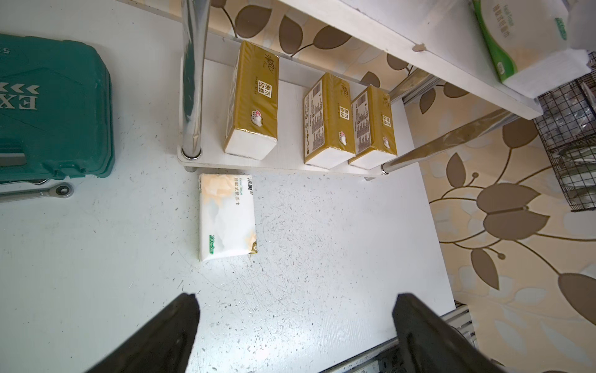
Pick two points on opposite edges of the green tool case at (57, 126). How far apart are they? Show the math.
Actual size: about 18.7 cm
Edge pixels: (57, 40), (57, 179)
Size in the image = 179 - 40 = 139 px
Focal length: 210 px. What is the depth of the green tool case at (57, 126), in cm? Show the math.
Distance = focal length * actual size / size in the image = 210 * 18.7 / 139 = 28.3 cm
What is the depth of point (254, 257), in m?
0.402
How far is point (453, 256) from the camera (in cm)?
70.1
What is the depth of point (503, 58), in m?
0.253
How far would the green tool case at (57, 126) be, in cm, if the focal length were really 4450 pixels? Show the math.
Distance = focal length * actual size / size in the image = 4450 * 18.7 / 139 = 598.7 cm
